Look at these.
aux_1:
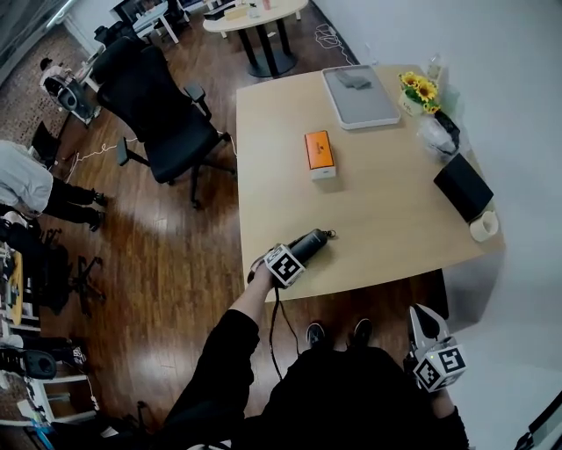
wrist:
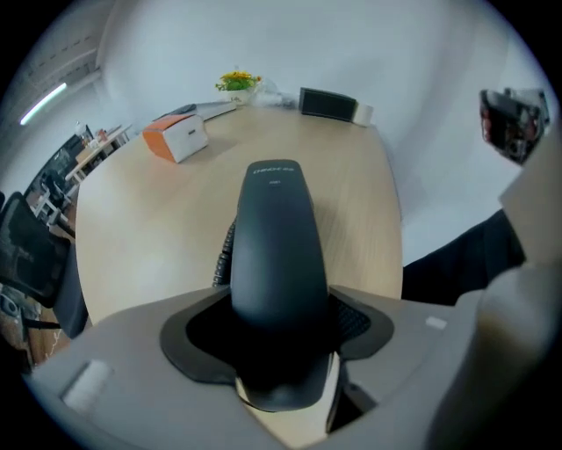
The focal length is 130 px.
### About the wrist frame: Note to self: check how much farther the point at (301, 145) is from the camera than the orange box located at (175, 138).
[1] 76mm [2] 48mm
[1]

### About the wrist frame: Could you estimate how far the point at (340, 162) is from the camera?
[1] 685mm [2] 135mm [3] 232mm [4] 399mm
[3]

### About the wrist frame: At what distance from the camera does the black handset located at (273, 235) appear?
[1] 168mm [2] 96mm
[2]

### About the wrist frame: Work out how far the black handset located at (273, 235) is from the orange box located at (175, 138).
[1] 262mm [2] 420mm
[1]

